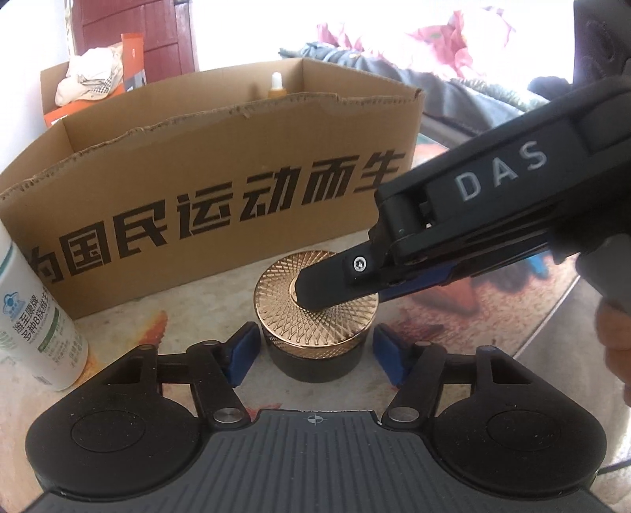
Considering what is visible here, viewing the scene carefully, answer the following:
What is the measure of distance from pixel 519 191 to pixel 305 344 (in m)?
0.090

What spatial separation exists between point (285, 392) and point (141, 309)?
0.111 metres

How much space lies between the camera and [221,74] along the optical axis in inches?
10.66

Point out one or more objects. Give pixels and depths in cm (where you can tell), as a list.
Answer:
- white bottle [36, 316]
- cardboard box [221, 158]: 13.9 cm
- gold-lidded jar [284, 300]: 12.3 cm

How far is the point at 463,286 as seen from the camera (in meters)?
0.190

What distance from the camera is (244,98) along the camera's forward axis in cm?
30.1

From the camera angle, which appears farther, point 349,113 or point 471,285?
point 471,285

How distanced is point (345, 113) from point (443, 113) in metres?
0.378

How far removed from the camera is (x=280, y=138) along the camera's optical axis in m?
0.145

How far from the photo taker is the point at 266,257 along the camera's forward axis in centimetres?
20.2

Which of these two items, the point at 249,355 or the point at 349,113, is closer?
the point at 249,355

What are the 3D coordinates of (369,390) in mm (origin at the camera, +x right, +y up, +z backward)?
(27, -66, -139)

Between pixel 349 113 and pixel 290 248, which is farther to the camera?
pixel 290 248

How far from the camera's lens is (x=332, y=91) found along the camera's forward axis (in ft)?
0.864

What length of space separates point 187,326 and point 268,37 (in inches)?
80.57

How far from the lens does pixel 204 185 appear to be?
145 millimetres

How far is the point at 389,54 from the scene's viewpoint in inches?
26.57

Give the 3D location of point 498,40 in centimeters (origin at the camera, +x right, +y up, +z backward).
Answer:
(46.5, 56.1, -49.1)
